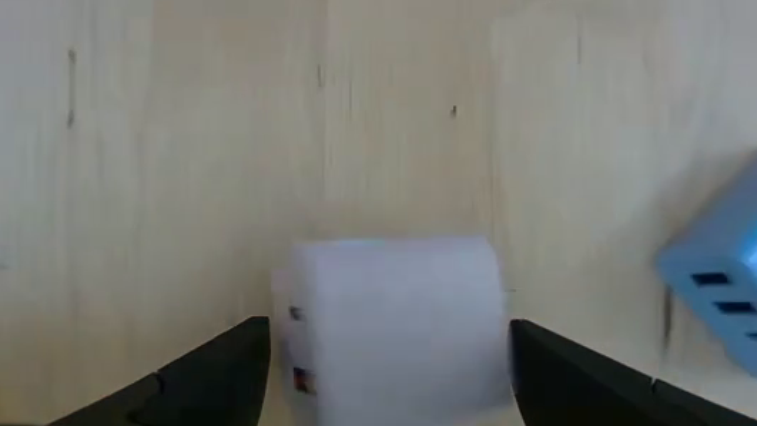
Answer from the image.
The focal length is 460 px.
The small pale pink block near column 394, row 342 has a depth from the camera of 9.5 cm.
